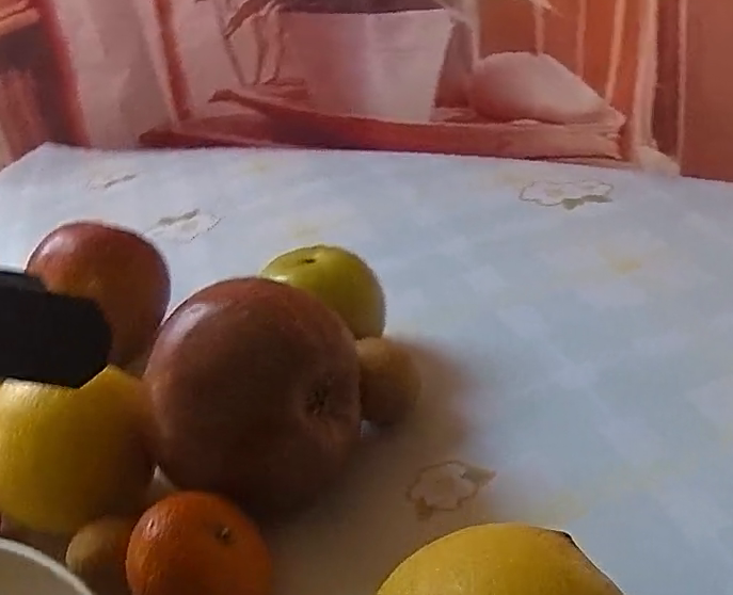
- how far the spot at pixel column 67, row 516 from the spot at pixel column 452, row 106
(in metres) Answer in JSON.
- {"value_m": 0.402}
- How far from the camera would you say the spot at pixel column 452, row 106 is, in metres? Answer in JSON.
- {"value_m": 0.539}
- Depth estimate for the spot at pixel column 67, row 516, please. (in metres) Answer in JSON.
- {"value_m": 0.216}
